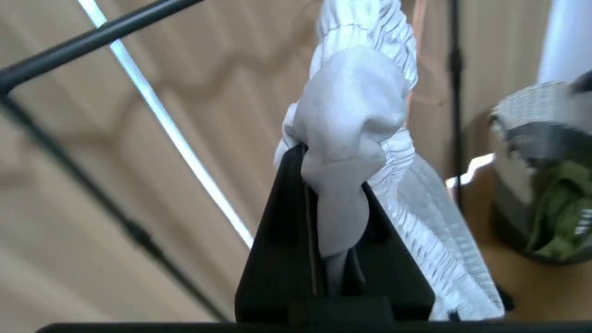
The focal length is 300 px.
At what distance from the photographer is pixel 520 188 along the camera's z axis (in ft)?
3.08

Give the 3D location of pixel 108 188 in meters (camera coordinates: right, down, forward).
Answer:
(-0.405, 0.047, 0.676)

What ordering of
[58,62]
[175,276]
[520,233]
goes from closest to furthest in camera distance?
[58,62], [175,276], [520,233]

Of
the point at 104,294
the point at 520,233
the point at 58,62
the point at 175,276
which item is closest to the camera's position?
the point at 58,62

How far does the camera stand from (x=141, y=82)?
22.92 inches

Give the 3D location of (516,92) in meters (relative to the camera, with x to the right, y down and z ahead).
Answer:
(0.913, -0.299, 1.212)

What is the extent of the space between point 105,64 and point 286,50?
369 millimetres

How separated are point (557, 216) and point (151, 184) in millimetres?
1077

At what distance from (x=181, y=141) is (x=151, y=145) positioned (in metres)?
0.07

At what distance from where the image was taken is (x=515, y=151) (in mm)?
918

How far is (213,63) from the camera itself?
63.7cm

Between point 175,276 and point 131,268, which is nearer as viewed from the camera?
point 175,276

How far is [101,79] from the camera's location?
1.871 ft

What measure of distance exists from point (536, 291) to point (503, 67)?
806 mm

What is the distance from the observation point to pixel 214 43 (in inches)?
24.41

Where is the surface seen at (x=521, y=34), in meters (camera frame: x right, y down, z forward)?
(0.844, -0.484, 1.098)

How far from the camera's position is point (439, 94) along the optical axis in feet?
3.35

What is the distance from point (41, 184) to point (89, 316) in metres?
0.38

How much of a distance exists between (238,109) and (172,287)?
58.5cm

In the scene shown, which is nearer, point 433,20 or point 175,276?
point 175,276

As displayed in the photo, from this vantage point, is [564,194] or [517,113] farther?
[517,113]

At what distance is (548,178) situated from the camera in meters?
0.82

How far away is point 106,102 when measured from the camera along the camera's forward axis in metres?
0.60
